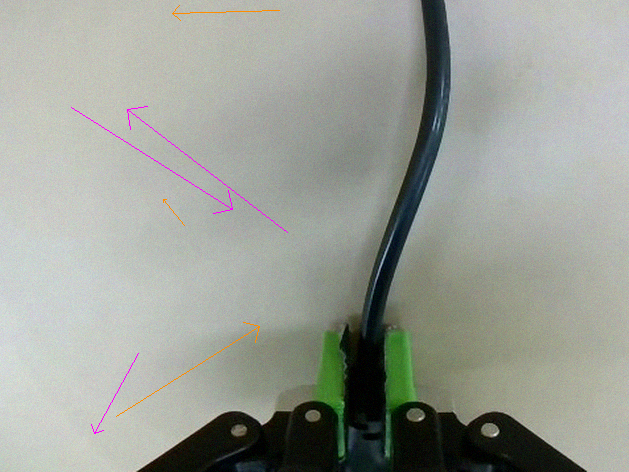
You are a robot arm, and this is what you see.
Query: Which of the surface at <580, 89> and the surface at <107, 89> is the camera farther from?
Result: the surface at <107, 89>
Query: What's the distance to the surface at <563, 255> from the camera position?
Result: 137 mm
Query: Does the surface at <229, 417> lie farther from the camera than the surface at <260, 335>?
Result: no
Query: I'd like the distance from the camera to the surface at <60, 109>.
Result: 160 mm
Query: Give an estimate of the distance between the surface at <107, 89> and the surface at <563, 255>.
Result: 164 mm
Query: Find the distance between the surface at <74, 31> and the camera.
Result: 151 mm
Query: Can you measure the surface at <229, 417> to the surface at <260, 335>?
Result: 66 mm
